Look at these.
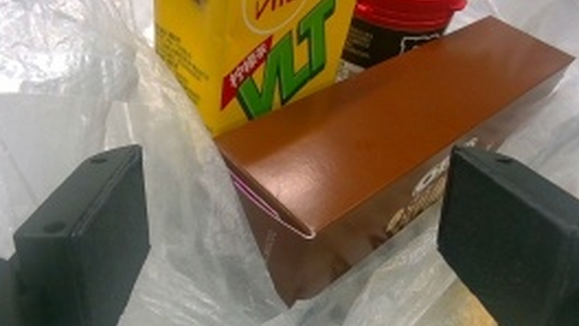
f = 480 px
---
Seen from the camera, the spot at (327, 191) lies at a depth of 0.145 m.
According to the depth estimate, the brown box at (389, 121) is 0.175 m from the camera.
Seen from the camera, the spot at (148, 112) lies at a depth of 0.153 m.
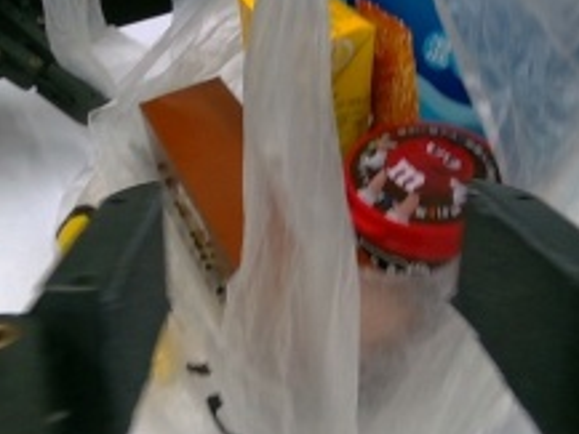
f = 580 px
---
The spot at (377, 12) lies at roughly 0.259 m from the camera.
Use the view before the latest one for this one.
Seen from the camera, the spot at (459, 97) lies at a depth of 0.194 m.
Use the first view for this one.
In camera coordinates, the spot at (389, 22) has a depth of 0.218 m.
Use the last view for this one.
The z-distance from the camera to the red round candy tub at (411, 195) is 0.217 m.
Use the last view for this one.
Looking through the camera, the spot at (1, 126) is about 0.386 m away.
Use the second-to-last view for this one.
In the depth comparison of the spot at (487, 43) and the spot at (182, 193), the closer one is the spot at (182, 193).
